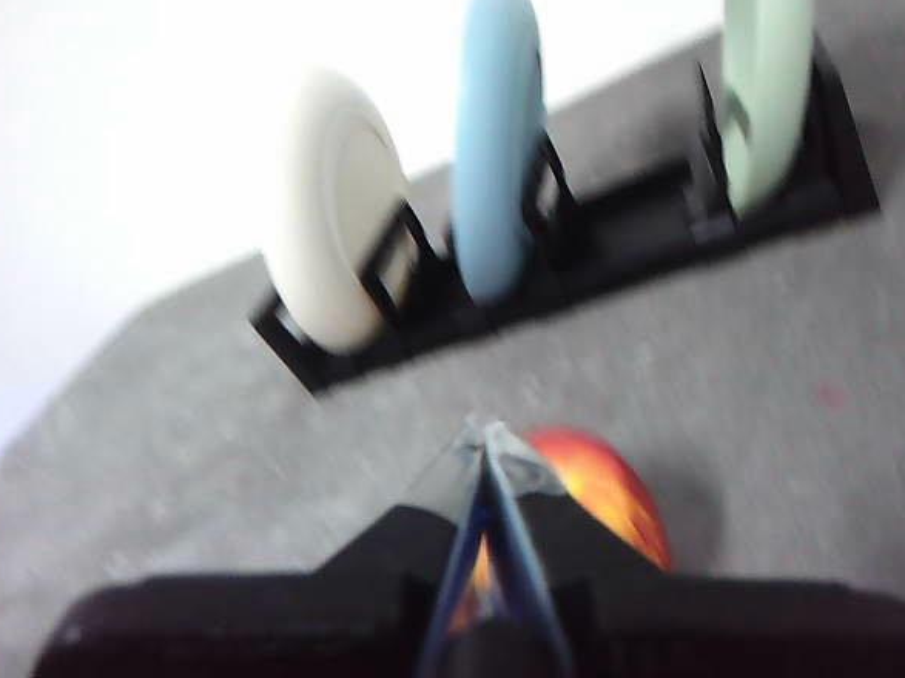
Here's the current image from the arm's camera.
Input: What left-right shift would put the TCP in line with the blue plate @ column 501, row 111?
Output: The sideways correction needed to align the end effector with the blue plate is 0.9 centimetres right.
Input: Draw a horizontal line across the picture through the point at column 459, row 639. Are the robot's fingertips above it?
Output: Yes.
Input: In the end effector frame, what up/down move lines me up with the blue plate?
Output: According to the wrist camera, the blue plate sits relative to the claw's center line at 3.6 centimetres up.
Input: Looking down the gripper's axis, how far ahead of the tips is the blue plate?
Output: Projected onto the approach axis, the distance from the fingertips to the blue plate comes to 25.6 centimetres.
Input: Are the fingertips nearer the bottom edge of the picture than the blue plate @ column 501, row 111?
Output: Yes.
